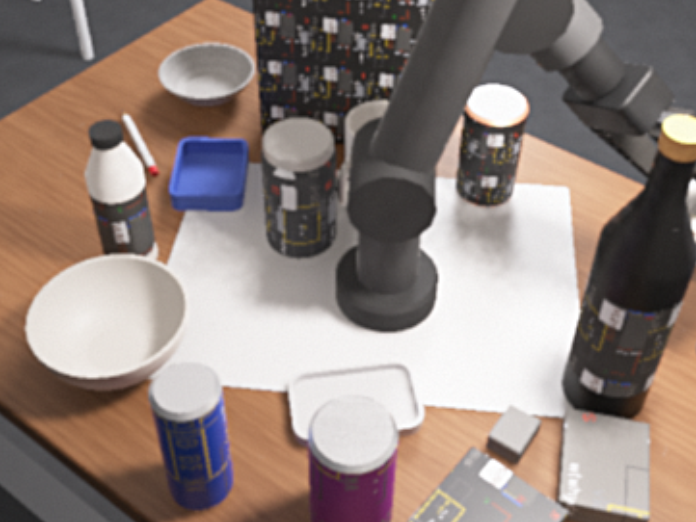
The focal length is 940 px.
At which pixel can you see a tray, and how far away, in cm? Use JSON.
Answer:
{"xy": [209, 176], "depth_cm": 105.7}

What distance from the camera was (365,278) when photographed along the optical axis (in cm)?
89.3

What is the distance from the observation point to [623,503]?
76.0 centimetres

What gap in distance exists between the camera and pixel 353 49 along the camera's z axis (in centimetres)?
100.5

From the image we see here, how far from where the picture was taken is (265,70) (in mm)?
1047

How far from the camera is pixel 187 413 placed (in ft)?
2.256

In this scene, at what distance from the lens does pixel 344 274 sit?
2.994 feet

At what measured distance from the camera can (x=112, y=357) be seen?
88.1 centimetres

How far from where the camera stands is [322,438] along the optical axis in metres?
0.687

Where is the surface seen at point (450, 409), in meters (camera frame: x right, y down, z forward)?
(0.091, 0.132, 0.852)

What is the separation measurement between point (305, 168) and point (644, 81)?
1.050 feet

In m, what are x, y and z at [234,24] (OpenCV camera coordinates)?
(-0.157, -0.327, 1.284)

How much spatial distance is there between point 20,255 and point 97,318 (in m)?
0.135

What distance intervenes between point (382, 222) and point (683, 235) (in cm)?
24.7

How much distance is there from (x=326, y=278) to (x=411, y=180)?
0.701ft
